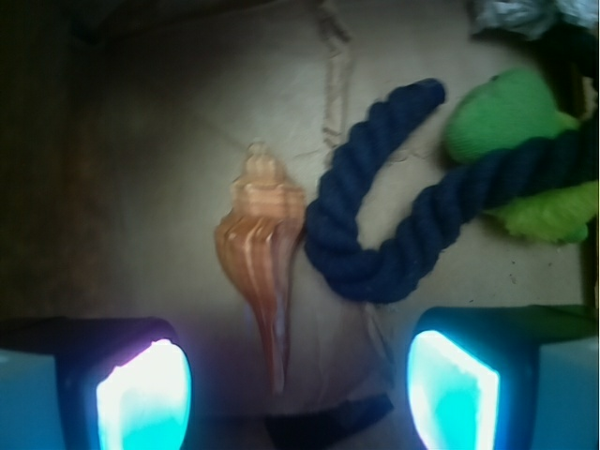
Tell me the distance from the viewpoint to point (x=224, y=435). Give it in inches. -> 4.8 inches
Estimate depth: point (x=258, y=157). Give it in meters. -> 0.121 meters
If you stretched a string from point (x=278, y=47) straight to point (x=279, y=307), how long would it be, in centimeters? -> 10.2 centimeters
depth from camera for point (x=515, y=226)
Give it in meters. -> 0.108 meters
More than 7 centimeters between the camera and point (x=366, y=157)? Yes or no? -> Yes
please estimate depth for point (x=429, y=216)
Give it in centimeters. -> 10.1 centimeters
